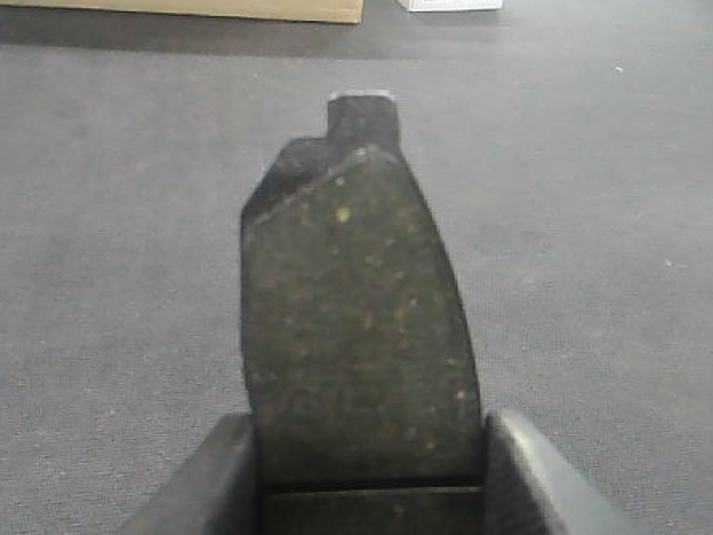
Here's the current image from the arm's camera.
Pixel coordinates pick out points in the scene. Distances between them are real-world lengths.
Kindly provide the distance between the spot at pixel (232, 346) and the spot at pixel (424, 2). ~28.3 in
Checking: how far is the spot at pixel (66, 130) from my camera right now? ~28.4 in
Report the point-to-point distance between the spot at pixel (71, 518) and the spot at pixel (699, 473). ~13.2 in
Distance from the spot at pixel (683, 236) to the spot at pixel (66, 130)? ~21.4 in
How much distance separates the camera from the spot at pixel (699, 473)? ~17.5 in
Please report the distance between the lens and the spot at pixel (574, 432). ~18.1 in
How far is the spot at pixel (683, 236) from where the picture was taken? ~25.6 in
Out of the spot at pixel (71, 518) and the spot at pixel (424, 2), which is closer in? the spot at pixel (71, 518)
